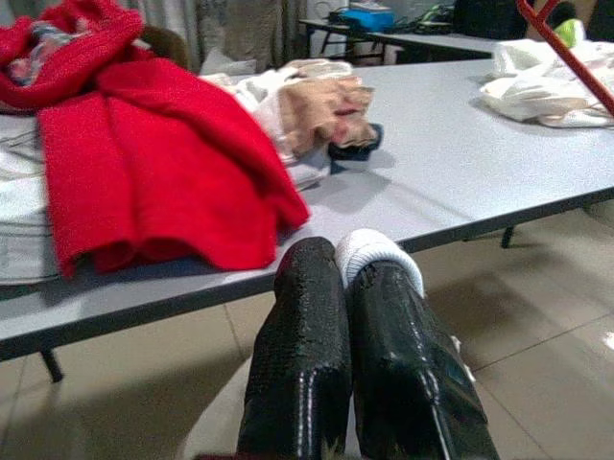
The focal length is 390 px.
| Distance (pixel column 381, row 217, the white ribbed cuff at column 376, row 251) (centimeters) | 25 |
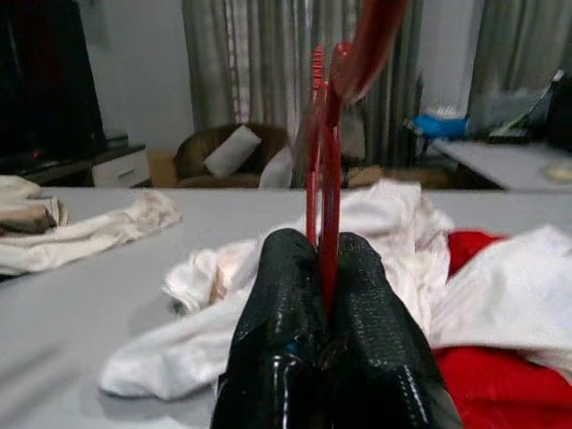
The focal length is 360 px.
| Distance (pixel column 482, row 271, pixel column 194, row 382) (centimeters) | 29 |
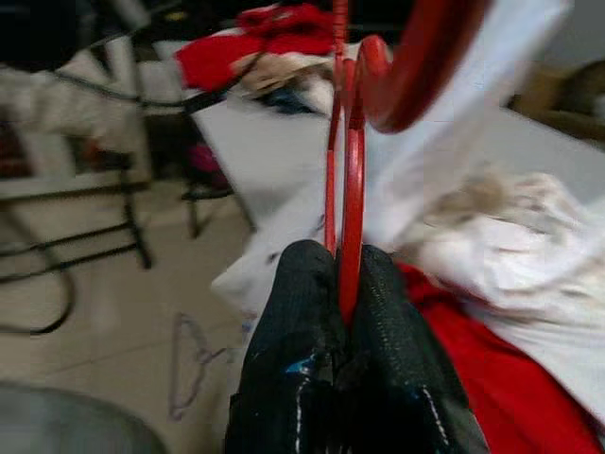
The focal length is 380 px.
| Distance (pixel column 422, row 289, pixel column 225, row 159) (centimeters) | 34 |
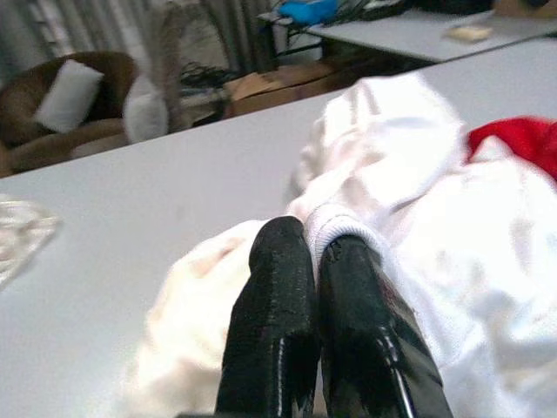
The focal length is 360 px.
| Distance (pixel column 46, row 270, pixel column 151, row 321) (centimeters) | 22 |
